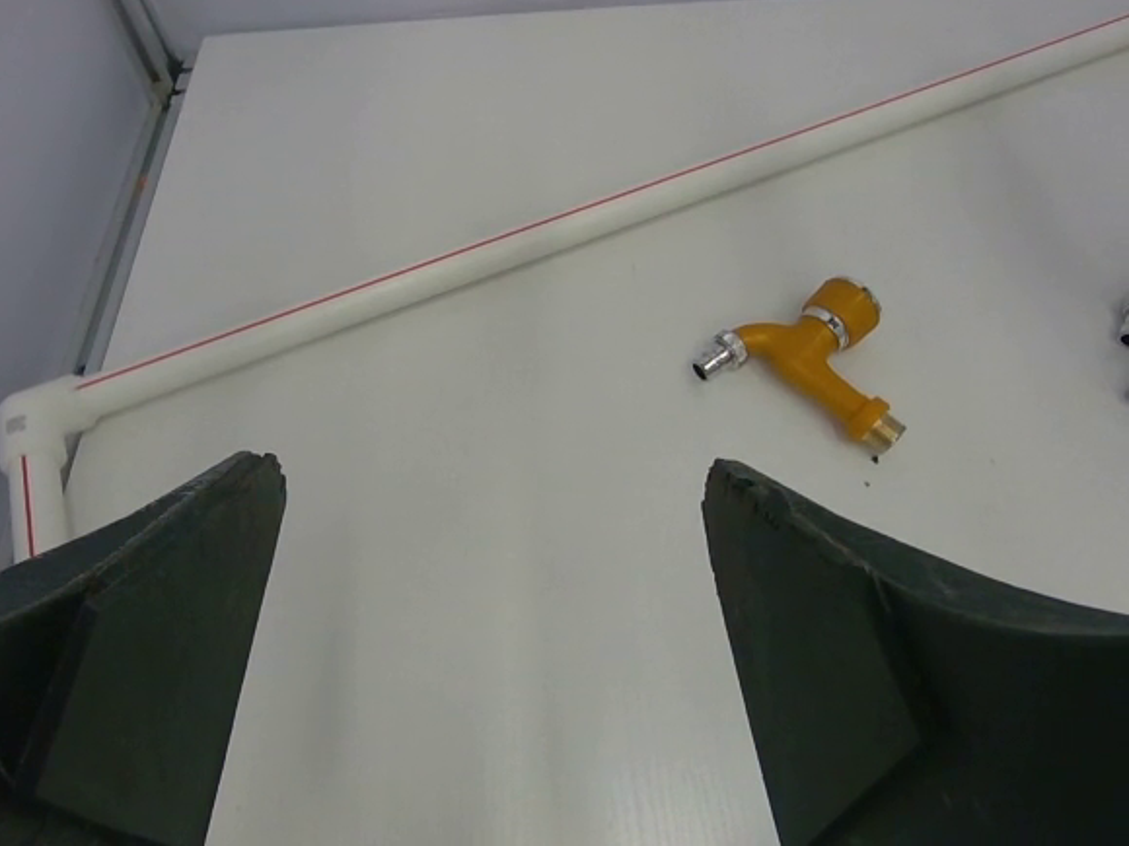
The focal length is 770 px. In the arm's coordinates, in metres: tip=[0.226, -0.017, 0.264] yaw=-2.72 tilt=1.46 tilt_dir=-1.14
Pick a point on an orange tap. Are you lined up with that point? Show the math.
Orange tap: at (808, 356)
Spot straight below the gripper: (530, 715)
Error right in the picture ≈ 0.161 m
Error up in the picture ≈ 0.180 m
Picture right, in the arm's axes = (cos(yaw), sin(yaw)) = (cos(-2.72), sin(-2.72)) = (-0.912, -0.409)
Picture up, in the arm's axes = (-sin(yaw), cos(yaw)) = (0.409, -0.912)
Move = error right · picture right + error up · picture up = 0.161 · (-0.912, -0.409) + 0.180 · (0.409, -0.912) = (-0.073, -0.230) m
New position = tip + move = (0.226, -0.017) + (-0.073, -0.230) = (0.153, -0.247) m
Distance to move = √((-0.073)² + (-0.230)²) = 0.241 m
Lined up (within 0.02 m)? 0.241 ≥ 0.02, so no
